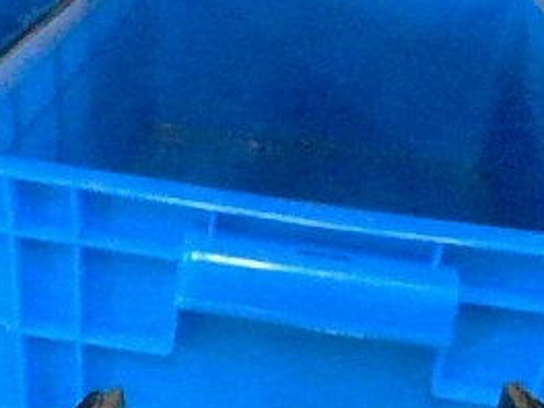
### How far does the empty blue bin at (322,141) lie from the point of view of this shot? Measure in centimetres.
72.8 cm

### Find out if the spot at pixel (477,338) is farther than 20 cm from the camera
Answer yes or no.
Yes

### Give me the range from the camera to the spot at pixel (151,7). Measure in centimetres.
67.2 cm

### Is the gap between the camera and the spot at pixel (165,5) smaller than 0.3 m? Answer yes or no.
No

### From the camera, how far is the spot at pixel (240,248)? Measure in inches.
11.9 in

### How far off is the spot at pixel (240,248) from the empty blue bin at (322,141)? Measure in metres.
0.433 m

